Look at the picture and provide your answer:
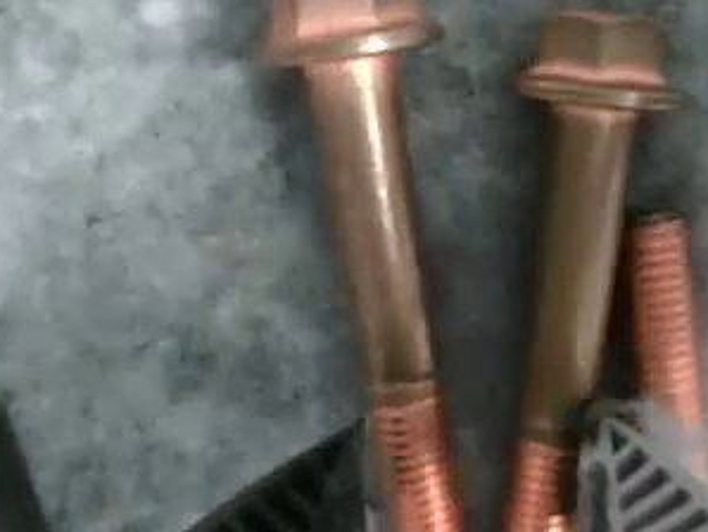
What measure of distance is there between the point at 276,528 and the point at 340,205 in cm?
3.4

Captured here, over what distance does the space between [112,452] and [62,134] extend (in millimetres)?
37

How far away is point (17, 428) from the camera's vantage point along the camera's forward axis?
0.423 ft

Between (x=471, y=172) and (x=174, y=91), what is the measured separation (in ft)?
0.112

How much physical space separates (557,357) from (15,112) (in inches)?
2.60

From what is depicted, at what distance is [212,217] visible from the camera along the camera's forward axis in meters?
0.123

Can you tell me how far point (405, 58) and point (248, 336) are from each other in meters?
0.036

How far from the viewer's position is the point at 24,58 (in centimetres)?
12.3

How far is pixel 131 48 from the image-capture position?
4.78 inches

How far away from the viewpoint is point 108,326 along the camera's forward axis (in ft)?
0.414

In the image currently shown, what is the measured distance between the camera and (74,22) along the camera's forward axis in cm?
12.2

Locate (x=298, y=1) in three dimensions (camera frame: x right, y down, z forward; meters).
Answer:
(-0.006, -0.026, 0.109)

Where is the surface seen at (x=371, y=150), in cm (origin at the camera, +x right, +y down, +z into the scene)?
(0.2, -1.2, 11.3)

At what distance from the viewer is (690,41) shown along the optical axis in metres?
0.116

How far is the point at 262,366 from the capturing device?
125 mm

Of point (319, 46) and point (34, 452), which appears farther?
point (34, 452)

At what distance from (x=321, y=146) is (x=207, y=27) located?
0.019m

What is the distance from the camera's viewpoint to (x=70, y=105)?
4.84 inches

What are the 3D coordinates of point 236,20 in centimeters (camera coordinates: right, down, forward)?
(-1.3, -2.7, 12.0)
